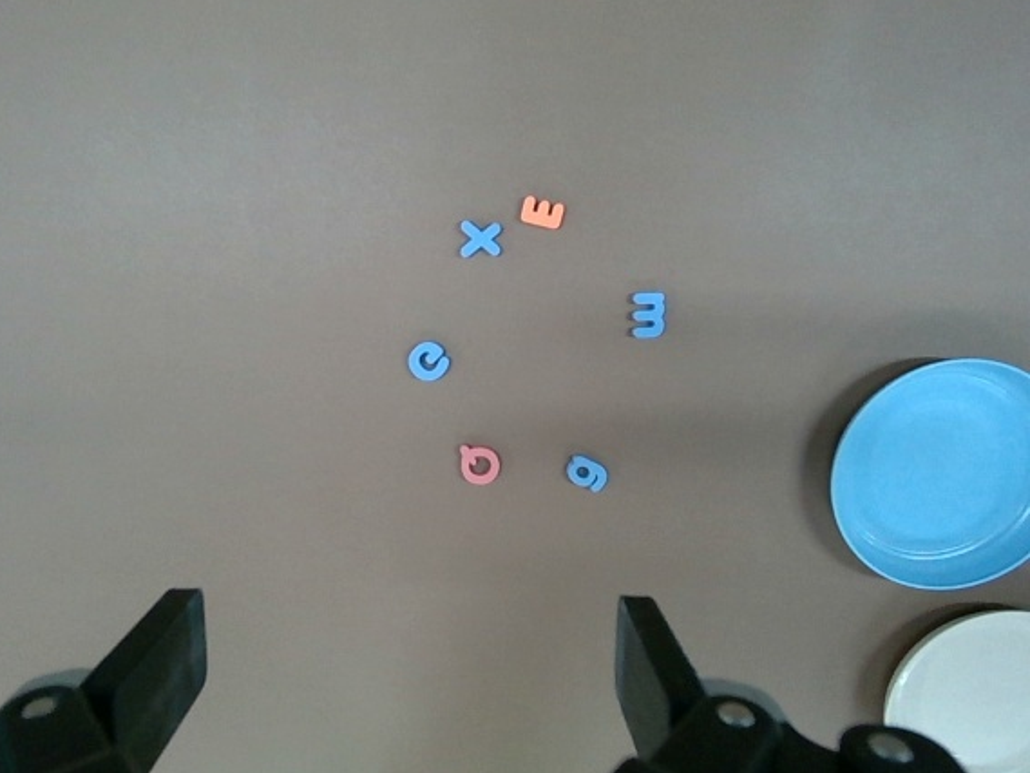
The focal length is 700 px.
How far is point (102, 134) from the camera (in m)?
0.562
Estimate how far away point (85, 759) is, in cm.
8.9
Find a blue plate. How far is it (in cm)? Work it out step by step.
Pixel: (931, 466)
Opposite edges: (930, 364), (930, 587)
Apparent size = 587 − 364 = 223 px
Physical size ≈ 19.1 cm
Depth = focal length × physical size ÷ apparent size = 700 × 19.1 ÷ 223 = 60.0 cm
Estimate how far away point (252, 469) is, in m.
0.609
